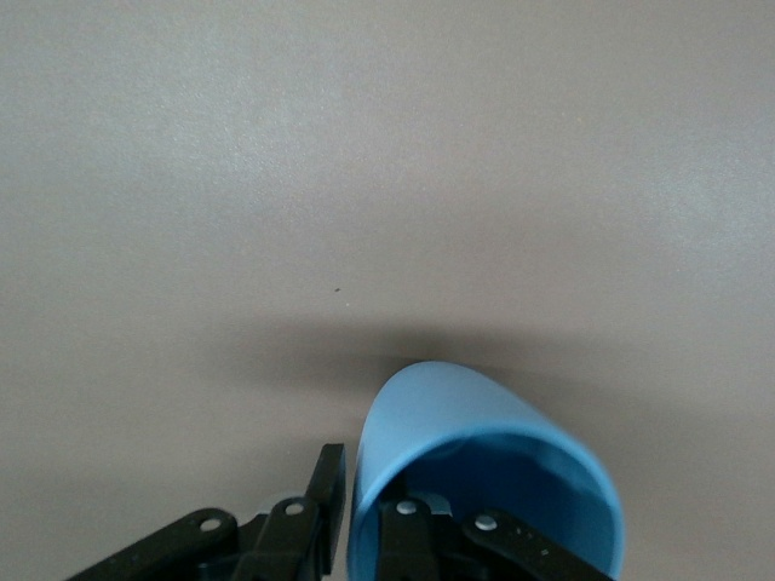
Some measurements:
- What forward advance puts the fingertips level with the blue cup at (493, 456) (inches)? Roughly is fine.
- 1 in.
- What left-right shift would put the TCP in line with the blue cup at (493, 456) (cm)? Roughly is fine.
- Right: 5 cm.
